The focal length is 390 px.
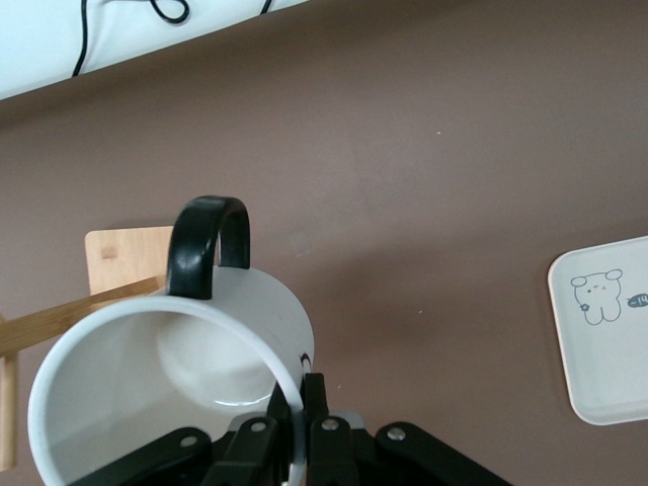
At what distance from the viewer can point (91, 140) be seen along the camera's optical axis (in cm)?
51.3

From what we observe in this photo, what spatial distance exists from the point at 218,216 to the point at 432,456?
0.105m

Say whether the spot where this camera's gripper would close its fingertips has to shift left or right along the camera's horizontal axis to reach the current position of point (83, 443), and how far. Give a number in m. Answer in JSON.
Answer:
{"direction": "left", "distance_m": 0.081}

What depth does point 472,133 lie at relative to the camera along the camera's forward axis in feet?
1.544

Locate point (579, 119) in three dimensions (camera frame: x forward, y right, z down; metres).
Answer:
(0.458, 0.297, -0.150)

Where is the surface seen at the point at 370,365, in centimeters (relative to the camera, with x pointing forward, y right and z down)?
(50.6, 5.5, 15.2)

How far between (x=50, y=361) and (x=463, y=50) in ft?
1.645

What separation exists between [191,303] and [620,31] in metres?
0.562

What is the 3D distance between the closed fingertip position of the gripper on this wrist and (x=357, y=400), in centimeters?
37.6

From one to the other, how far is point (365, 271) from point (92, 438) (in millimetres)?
376

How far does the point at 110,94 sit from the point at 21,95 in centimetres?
12.4

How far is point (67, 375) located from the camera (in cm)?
13.6

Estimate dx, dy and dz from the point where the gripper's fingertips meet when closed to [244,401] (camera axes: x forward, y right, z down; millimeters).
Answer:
(49, -35, 22)

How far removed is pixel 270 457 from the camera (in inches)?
4.12

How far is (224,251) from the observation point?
18.6 centimetres

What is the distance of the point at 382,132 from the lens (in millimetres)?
480

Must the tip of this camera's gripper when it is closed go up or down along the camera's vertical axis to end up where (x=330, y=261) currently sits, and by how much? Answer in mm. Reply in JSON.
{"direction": "up", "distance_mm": 44}

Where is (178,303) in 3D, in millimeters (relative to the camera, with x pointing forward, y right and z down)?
(130, -49, 18)

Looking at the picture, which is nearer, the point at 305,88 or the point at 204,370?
the point at 204,370

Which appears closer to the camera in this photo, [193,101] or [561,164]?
[561,164]

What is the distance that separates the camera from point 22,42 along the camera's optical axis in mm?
511

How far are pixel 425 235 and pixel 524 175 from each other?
0.450 feet

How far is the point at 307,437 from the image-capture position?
13.2 centimetres

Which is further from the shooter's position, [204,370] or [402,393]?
[402,393]

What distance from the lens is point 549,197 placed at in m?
0.469
